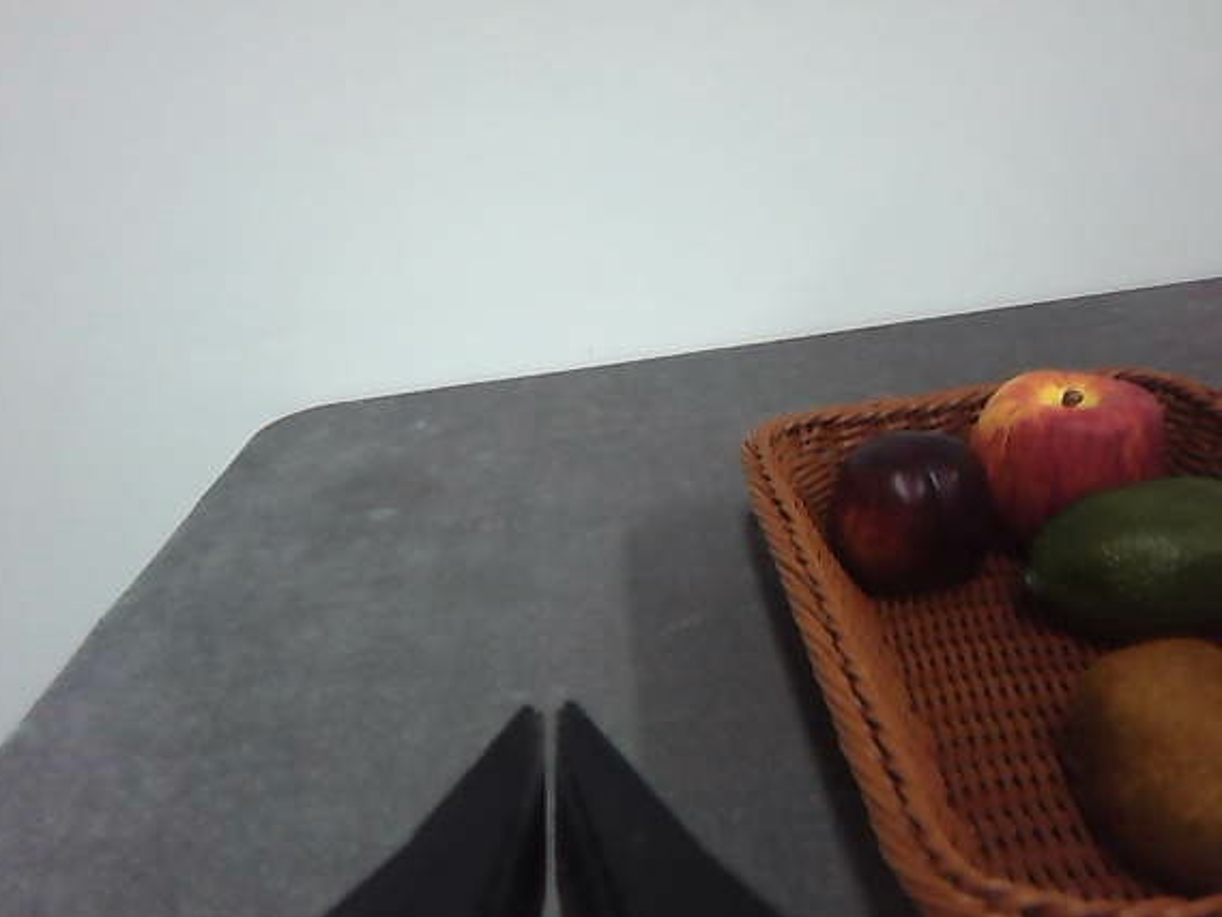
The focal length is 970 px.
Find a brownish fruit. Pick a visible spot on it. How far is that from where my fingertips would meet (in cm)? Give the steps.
Where the fingertips would meet: pixel (559, 733), depth ≈ 12.3 cm
Brownish fruit: pixel (1154, 759), depth ≈ 25.0 cm
Ahead = object depth - fingertip depth = 25.0 - 12.3 = 12.7 cm
Right of the fingertips ≈ 15.3 cm
Down from the fingertips ≈ 3.7 cm
Total distance = √(ahead² + right² + down²) = √(12.7² + 15.3² + 3.7²) = 20.2 cm
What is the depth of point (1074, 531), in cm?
34.3
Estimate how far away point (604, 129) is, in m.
0.677
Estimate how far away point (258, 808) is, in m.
0.359
